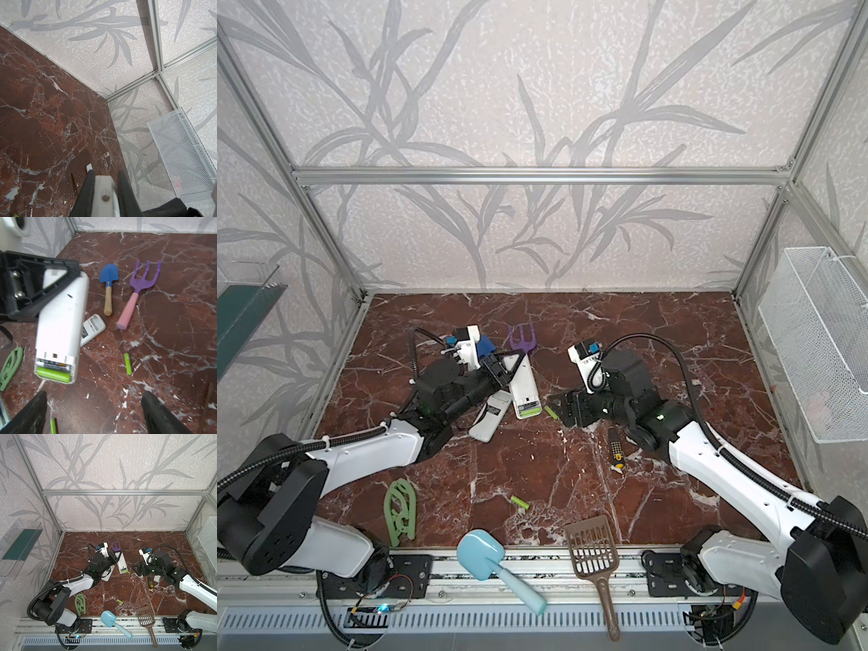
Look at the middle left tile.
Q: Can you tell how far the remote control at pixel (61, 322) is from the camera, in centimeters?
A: 12.6 centimeters
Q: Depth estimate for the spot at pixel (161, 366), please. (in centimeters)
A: 27.0 centimeters
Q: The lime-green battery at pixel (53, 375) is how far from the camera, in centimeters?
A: 12.5 centimeters
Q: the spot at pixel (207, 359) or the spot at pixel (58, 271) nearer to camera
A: the spot at pixel (58, 271)
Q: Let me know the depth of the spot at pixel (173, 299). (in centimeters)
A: 32.9 centimeters
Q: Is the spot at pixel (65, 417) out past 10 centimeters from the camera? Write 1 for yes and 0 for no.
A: 1
